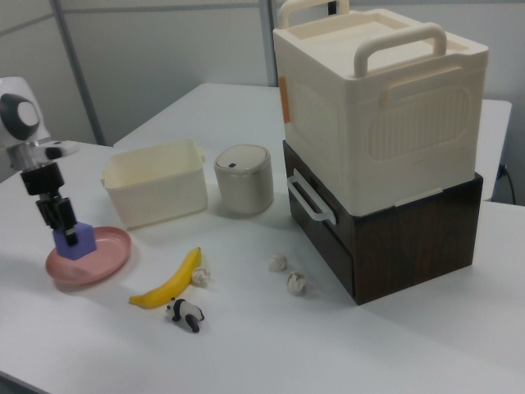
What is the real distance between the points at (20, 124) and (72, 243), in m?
0.274
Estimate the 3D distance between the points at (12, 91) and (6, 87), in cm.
1.4
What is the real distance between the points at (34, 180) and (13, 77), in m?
0.205
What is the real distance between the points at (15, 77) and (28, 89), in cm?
3.3
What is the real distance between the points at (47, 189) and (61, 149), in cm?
8.9
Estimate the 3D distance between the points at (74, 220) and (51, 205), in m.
0.058
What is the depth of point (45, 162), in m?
1.016
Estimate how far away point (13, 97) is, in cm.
91.1
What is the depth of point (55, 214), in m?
1.030
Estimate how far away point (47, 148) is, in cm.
99.1
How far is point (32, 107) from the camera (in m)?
0.954
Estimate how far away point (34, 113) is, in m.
0.958
